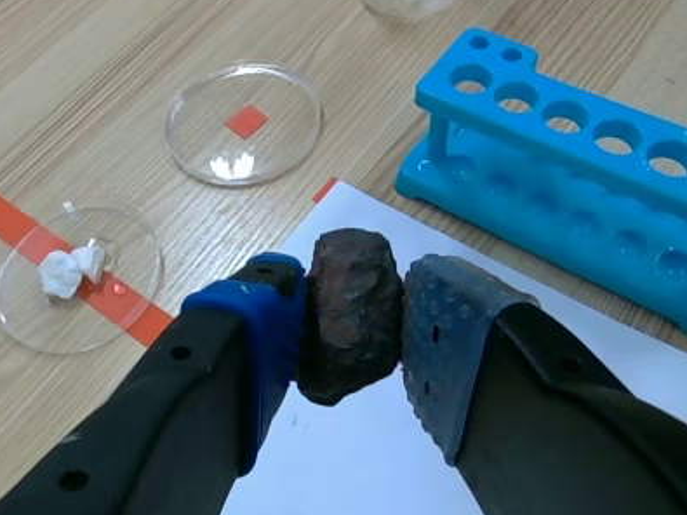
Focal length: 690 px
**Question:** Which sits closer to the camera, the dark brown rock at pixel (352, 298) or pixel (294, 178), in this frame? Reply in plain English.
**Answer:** The nearer one is the dark brown rock at pixel (352, 298).

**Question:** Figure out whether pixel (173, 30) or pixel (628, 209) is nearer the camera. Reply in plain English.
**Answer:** Pixel (628, 209) is closer to the camera.

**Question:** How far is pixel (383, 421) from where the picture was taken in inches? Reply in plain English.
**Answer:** Depth: 11.9 inches.

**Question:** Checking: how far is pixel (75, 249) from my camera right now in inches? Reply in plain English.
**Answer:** It's about 14.2 inches away.

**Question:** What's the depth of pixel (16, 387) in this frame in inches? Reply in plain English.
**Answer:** Somewhere near 12.5 inches.

